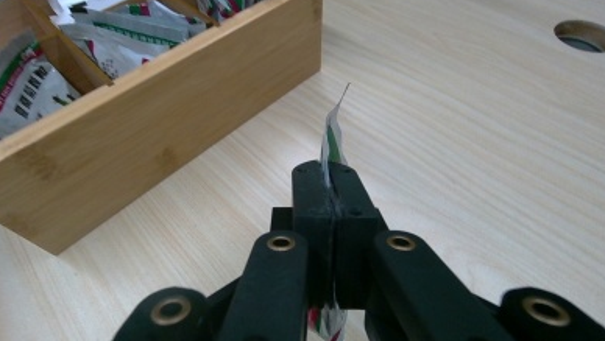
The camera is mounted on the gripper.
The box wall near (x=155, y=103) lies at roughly 0.18 meters from the camera.
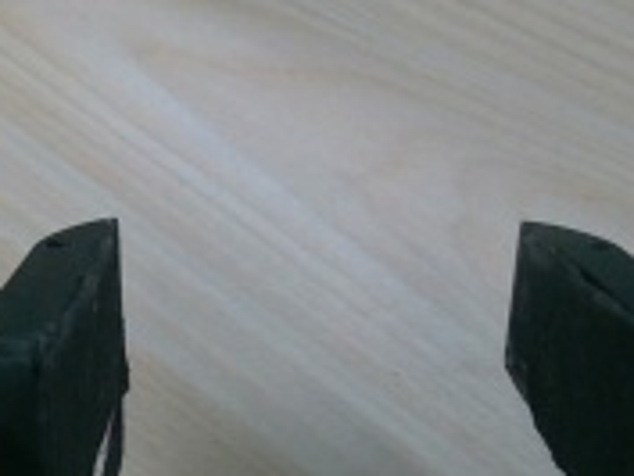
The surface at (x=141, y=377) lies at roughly 0.13 meters from the camera.
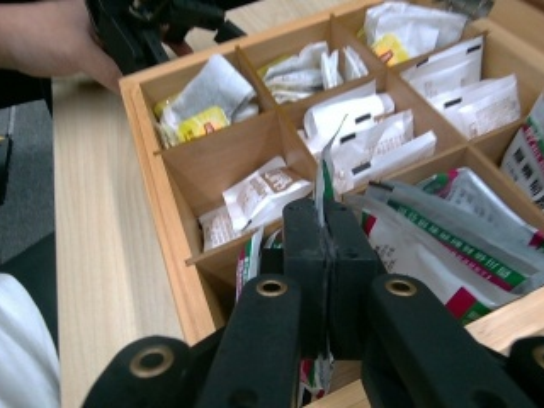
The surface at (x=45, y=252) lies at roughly 0.34 meters from the camera.
